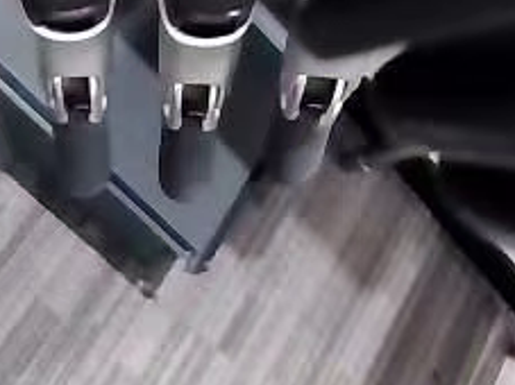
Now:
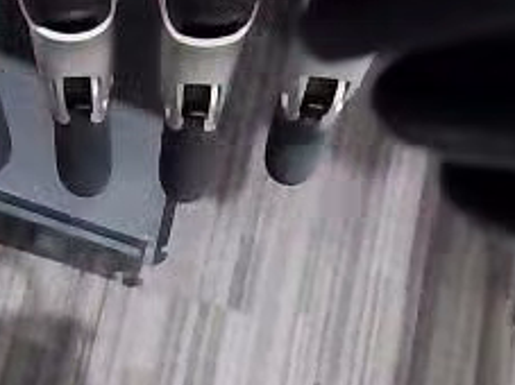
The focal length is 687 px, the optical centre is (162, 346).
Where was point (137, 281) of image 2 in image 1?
[153, 295]
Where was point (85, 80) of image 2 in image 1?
on the gripper
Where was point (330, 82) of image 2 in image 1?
on the gripper
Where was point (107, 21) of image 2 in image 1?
on the gripper
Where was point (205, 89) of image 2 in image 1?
on the gripper
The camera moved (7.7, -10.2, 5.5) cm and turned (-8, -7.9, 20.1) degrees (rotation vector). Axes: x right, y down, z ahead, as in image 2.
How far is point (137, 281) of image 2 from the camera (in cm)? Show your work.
In image 1: (153, 295)
Lens distortion: small
Without the rotation = (153, 295) rotated by (8, 7.9, -20.1) degrees = (213, 188)
Parallax in y = 188 - 281 = -93 px
Pixels from centre = 188 - 346 = -158 px
Depth = (focal length * move down - pixels from centre * move ahead) / parallax = (687 * (-10.2) - (-158) * 5.5) / (-93) = (-7007.4 - (-869)) / (-93) = -6138.4 / (-93) = 66.0 cm
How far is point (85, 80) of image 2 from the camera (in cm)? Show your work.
In image 1: it moves with the camera, so can't triangulate
Depth: about 14.0 cm
